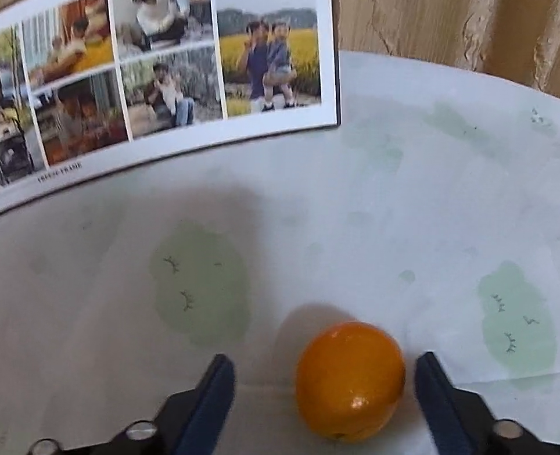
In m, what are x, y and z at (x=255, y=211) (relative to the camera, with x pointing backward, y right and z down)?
(-0.194, -0.013, -0.009)

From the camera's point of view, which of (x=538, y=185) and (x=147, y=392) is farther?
(x=538, y=185)

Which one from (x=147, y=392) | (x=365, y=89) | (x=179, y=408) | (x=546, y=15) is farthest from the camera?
(x=546, y=15)

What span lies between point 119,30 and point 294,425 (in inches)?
9.29

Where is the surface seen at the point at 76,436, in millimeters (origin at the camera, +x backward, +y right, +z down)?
(-109, -86, 80)

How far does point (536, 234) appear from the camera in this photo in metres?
0.18

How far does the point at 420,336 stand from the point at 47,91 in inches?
10.23

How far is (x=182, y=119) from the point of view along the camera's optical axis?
22.5 cm

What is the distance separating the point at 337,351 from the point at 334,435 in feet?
0.09

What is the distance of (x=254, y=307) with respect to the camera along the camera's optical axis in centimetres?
15.2

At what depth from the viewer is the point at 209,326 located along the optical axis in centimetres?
14.6

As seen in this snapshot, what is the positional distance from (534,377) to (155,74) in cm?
26.8

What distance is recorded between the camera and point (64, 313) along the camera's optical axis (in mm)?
151

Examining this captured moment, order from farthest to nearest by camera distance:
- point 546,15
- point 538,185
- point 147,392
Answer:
point 546,15 > point 538,185 > point 147,392

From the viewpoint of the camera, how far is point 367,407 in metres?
0.10

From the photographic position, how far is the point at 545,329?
134 millimetres

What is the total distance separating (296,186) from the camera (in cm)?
20.7

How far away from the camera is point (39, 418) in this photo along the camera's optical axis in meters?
0.11

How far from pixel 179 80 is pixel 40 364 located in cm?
18.2

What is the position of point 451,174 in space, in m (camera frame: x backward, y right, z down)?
(-0.217, 0.112, -0.038)

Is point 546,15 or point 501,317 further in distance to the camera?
point 546,15

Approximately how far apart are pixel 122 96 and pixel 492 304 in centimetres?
24.6
